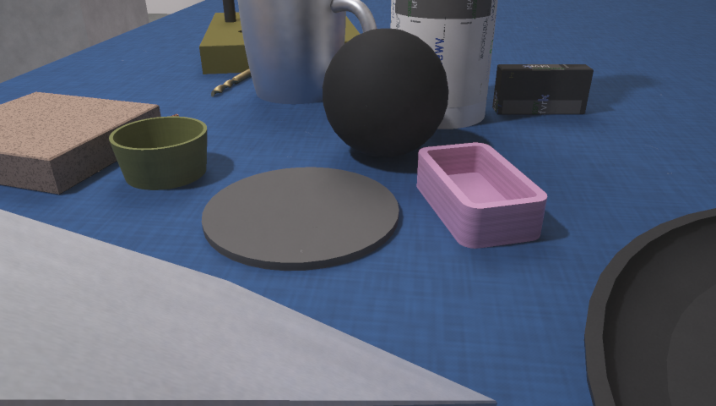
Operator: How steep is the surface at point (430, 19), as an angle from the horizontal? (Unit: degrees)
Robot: approximately 90°
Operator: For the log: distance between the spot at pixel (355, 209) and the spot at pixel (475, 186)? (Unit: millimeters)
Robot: approximately 66 millimeters
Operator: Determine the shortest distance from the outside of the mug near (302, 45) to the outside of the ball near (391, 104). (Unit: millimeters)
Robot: approximately 44 millimeters
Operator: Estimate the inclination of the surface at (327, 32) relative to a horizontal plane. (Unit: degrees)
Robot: approximately 87°
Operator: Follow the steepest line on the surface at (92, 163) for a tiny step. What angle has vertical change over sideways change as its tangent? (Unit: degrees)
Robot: approximately 90°
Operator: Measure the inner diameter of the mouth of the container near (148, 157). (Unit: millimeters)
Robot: approximately 47 millimeters
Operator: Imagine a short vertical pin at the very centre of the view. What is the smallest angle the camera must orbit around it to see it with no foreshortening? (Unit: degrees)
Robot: approximately 28°
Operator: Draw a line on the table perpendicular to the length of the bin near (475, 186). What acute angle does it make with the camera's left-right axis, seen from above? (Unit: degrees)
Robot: approximately 13°
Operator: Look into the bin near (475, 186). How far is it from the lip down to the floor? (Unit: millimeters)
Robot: approximately 16 millimeters
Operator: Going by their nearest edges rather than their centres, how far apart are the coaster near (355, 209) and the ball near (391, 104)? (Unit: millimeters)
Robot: approximately 16 millimeters
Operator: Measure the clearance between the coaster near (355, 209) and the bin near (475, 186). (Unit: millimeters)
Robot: approximately 17 millimeters
